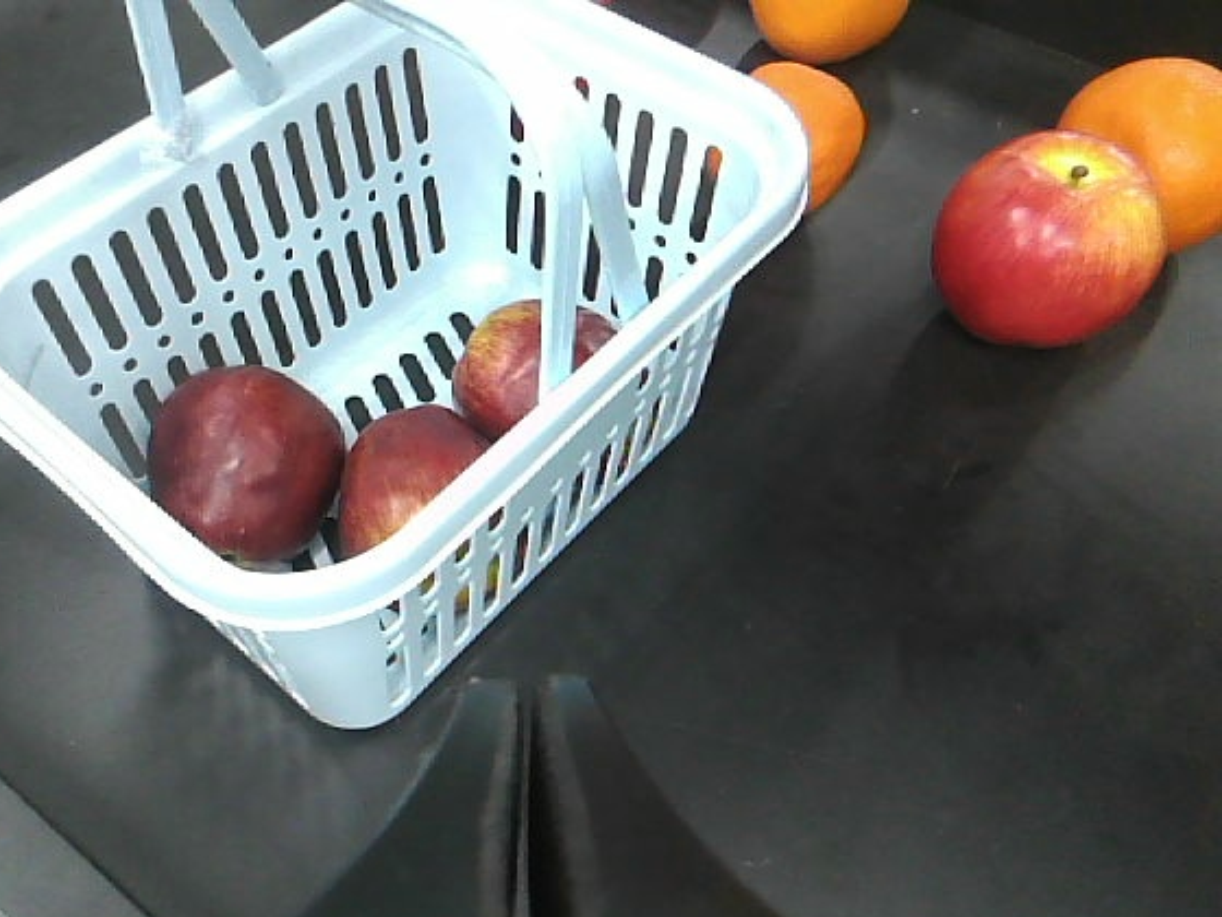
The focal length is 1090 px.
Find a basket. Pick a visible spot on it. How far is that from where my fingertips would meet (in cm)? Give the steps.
Where the fingertips would meet: at (526, 768), depth ≈ 12.0 cm
Basket: at (760, 127), depth ≈ 39.3 cm
Ahead = object depth - fingertip depth = 39.3 - 12.0 = 27.3 cm
Right of the fingertips ≈ 8.4 cm
Down from the fingertips ≈ -16.2 cm
Total distance = sqrt(ahead^2 + right^2 + down^2) = sqrt(27.3^2 + 8.4^2 + (-16.2)^2) = 32.8 cm
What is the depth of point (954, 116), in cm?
62.0
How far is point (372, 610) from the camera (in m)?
0.28
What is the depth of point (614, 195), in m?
0.27
